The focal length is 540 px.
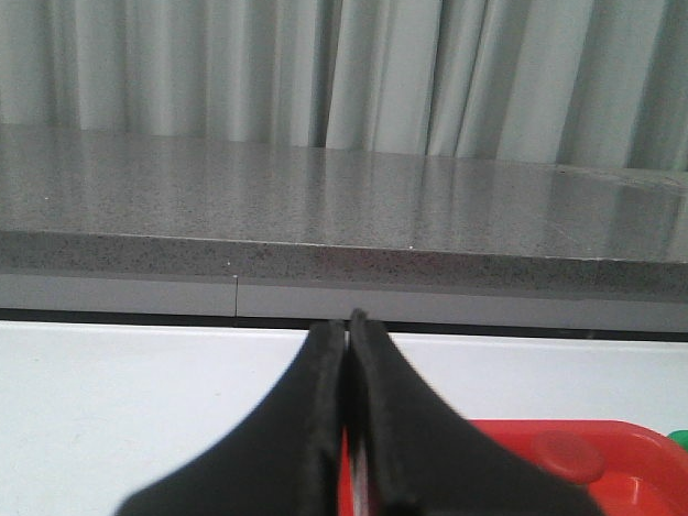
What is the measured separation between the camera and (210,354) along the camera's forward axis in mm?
523

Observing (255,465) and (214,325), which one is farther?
(214,325)

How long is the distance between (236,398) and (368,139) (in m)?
0.74

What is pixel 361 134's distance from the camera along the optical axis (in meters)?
1.10

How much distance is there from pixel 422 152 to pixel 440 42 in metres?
0.22

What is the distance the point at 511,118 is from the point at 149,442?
92.1cm

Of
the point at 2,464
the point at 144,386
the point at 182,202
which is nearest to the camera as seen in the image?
the point at 2,464

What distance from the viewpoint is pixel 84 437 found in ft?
1.33

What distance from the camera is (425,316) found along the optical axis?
59.8 centimetres

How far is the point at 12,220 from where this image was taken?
550mm

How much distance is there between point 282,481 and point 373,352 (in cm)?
4.0

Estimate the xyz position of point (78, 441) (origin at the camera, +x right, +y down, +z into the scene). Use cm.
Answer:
(-19.2, 13.3, 40.2)

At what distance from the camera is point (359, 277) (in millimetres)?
563

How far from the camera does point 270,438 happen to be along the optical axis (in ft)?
0.24

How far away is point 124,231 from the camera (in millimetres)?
543

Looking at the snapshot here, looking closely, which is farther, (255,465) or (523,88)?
(523,88)

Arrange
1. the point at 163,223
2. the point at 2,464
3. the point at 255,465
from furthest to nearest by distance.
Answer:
the point at 163,223 > the point at 2,464 > the point at 255,465

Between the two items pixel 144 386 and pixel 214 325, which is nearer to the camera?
pixel 144 386

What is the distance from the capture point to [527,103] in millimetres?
1067

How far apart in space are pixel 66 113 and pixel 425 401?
119.2 centimetres

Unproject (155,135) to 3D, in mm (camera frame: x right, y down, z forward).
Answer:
(-382, -248, 1091)

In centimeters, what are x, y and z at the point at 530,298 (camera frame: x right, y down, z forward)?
(20.4, 4.4, 59.6)

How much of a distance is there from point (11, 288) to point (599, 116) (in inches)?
41.07
